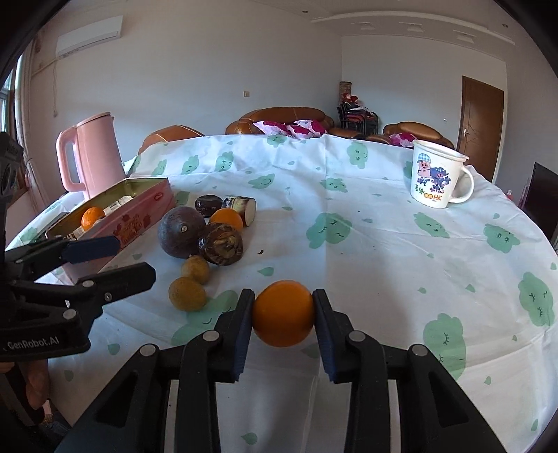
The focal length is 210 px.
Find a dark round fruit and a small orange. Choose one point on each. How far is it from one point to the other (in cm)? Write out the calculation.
Dark round fruit: at (181, 227), depth ≈ 17.3 cm
Small orange: at (227, 216), depth ≈ 20.9 cm
Difference across the image ≈ 3.6 cm
Depth difference = 20.9 − 17.3 = 3.6 cm
Distance = √(difference across the image² + depth difference²) = √(3.6² + 3.6²) = 5.1 cm
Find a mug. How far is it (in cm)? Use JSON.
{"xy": [438, 167], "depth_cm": 24.6}
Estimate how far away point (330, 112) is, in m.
3.813
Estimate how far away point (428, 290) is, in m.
0.154
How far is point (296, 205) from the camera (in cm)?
28.4
